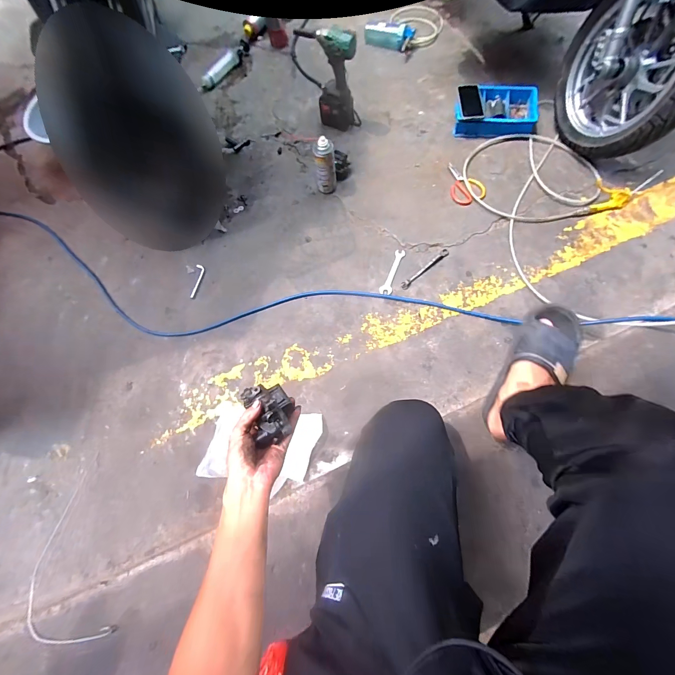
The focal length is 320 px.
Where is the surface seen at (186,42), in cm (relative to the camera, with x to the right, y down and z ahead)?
(-60.7, -117.8, 131.7)

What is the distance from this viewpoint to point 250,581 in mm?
377

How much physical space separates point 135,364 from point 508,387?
0.975 m

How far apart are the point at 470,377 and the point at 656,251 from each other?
668 mm

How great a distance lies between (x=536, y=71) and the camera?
4.066ft

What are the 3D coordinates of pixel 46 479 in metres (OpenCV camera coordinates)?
(-0.802, 0.394, 0.868)

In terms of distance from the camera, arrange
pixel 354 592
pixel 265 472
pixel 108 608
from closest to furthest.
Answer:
1. pixel 354 592
2. pixel 265 472
3. pixel 108 608

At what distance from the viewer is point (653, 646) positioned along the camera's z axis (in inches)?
7.62

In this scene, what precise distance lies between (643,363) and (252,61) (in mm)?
1647

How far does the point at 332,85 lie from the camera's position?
42.51 inches

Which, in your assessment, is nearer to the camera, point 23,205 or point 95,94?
point 95,94

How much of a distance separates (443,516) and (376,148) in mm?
1149

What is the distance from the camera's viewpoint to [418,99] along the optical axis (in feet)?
3.971

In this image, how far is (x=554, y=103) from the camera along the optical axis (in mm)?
1062

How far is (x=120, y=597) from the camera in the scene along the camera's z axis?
639 mm

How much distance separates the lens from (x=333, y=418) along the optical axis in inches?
35.00

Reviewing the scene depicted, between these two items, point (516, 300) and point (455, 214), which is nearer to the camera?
point (516, 300)

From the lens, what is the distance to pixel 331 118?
1152mm

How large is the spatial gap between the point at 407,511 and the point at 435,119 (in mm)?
1260

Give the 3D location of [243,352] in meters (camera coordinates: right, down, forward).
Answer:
(-0.281, 0.048, 0.958)

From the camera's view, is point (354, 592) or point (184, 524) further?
point (184, 524)

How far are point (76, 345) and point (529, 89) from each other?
1.681 metres

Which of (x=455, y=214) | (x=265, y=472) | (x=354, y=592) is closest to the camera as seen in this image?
(x=354, y=592)
